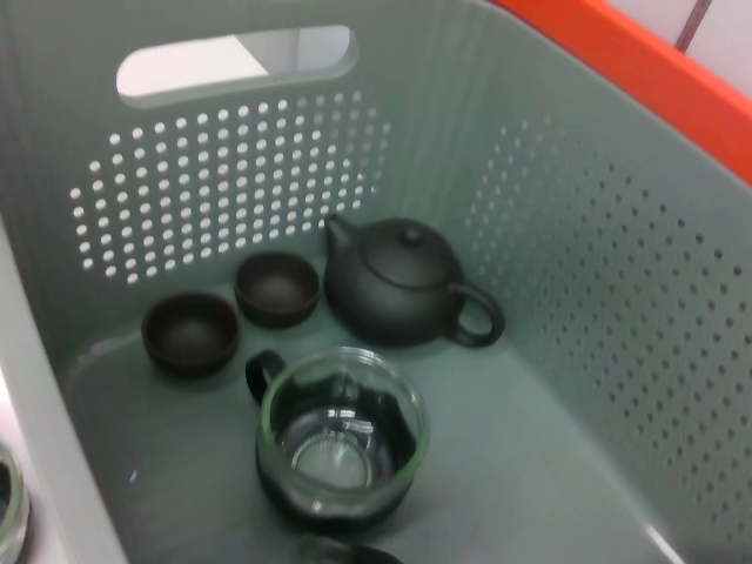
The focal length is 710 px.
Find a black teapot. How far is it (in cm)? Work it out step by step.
Location: (395, 287)
Edges: (413, 344), (416, 223)
Size in the image = sqrt((416 - 413)**2 + (344 - 223)**2) = 121 px
Physical size ~ 7.2 cm
Depth = focal length * physical size / size in the image = 710 * 7.2 / 121 = 42.2 cm
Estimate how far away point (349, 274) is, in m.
0.405
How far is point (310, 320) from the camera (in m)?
0.416
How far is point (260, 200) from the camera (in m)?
0.387
